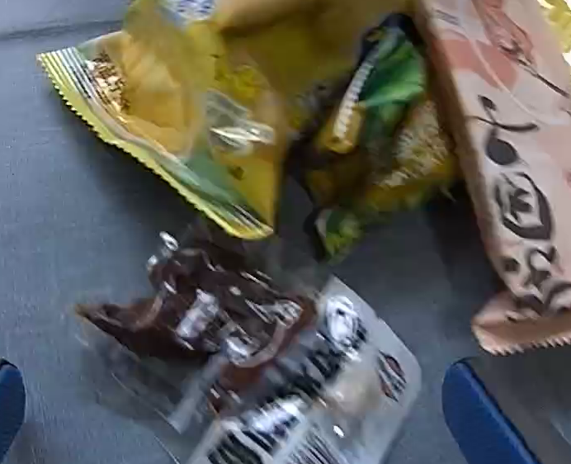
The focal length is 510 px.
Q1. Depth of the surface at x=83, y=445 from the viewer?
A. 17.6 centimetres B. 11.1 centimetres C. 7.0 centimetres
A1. B

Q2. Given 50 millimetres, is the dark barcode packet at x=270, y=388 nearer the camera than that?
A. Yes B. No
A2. B

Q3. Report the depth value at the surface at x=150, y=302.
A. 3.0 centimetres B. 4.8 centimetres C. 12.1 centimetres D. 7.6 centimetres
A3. C

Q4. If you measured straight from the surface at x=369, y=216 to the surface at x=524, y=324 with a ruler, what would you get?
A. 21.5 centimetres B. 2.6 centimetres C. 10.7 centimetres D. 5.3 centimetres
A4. D

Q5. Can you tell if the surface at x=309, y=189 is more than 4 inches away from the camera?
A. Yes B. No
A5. A

